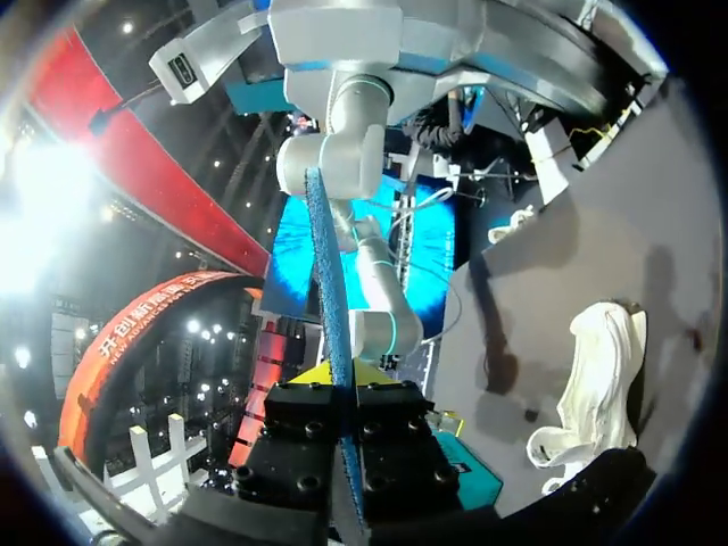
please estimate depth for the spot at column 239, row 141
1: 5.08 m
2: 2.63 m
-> 1: 5.08 m
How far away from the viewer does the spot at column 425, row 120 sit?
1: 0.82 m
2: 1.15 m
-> 2: 1.15 m
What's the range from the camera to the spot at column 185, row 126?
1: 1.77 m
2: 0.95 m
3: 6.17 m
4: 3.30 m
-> 4: 3.30 m
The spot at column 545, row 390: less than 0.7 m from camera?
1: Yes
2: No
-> 1: Yes
